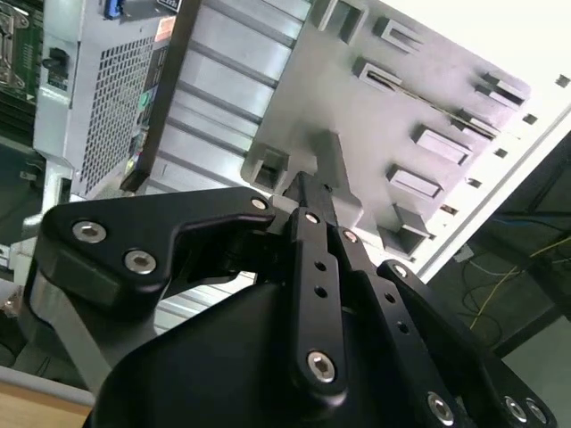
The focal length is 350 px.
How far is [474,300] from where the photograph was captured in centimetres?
159.7

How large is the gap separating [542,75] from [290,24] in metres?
0.237

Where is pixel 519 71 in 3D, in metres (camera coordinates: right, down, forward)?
(0.217, -0.129, 0.322)

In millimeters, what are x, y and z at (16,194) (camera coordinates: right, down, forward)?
(-234, -14, 306)

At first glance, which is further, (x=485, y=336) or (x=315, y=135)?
(x=485, y=336)

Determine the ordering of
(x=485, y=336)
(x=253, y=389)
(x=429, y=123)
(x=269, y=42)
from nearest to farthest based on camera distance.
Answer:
(x=253, y=389), (x=269, y=42), (x=429, y=123), (x=485, y=336)

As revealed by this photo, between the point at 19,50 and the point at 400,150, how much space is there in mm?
365

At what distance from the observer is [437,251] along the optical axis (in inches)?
17.20

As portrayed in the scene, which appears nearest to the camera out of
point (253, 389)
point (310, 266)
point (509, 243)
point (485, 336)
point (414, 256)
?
point (253, 389)

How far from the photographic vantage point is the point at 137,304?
0.070 metres

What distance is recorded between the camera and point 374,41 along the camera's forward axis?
12.09 inches

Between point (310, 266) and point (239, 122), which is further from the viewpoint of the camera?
point (239, 122)

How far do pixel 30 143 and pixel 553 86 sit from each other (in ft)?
1.690

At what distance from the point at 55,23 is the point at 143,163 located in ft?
0.689

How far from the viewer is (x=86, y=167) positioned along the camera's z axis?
0.795ft

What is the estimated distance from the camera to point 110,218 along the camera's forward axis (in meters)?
0.080

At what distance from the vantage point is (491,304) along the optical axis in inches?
63.34

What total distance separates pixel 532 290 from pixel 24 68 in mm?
1886

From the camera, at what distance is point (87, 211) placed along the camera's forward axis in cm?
7.8

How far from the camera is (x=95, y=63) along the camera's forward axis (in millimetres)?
190

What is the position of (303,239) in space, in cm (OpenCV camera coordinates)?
(0.6, 0.9, 10.7)

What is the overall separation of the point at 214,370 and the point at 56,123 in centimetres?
18.3

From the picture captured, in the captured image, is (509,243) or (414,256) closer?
(414,256)
